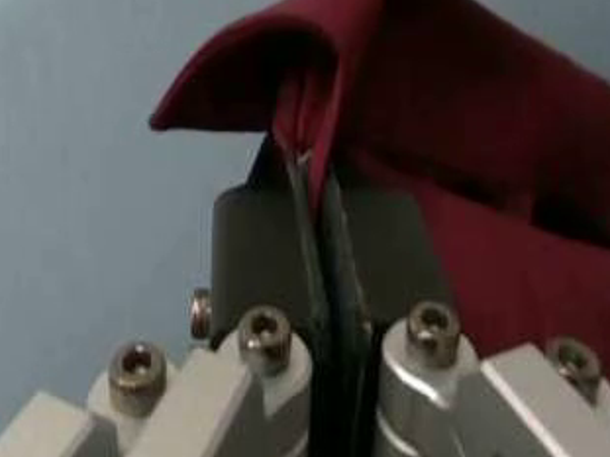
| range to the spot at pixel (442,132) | 0.175 m. |
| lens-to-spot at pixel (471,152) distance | 0.181 m. |
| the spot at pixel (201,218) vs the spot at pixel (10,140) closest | The spot at pixel (10,140). |
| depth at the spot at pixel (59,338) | 0.570 m. |
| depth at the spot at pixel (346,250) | 0.114 m. |
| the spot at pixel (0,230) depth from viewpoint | 0.530 m. |
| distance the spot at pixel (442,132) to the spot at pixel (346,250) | 0.071 m. |
